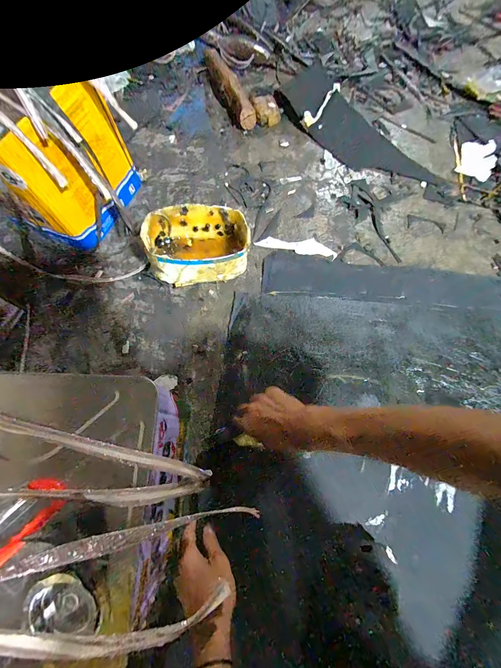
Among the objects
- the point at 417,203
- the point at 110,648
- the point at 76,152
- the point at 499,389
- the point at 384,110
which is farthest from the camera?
the point at 384,110

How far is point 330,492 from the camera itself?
1.546 ft

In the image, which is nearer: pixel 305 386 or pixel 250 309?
pixel 305 386

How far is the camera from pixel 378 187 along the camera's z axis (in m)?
0.694

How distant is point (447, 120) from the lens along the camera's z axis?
30.37 inches

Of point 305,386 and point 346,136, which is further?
point 346,136

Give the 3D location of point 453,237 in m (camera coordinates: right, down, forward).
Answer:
(0.464, -0.220, 0.645)

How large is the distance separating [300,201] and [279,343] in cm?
37.0

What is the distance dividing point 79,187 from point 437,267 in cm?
75.6

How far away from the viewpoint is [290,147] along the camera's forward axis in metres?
0.739

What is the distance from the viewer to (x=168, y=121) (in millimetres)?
767

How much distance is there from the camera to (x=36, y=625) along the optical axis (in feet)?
0.712

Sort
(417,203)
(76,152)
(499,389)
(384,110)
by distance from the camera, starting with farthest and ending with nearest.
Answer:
1. (384,110)
2. (417,203)
3. (499,389)
4. (76,152)

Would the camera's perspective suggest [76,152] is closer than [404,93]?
Yes

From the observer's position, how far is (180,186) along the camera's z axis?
27.05 inches

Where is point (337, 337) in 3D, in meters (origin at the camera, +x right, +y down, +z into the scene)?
(0.172, 0.008, 0.555)

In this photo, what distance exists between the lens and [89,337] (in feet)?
1.847

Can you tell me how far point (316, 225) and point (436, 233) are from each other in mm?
273

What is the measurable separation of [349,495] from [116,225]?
725 mm

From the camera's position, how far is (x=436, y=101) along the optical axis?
2.652 ft

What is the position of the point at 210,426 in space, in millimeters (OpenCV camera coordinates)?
(-72, 166, 506)

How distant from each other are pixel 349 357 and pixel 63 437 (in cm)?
45.9

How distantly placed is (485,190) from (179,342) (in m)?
0.799
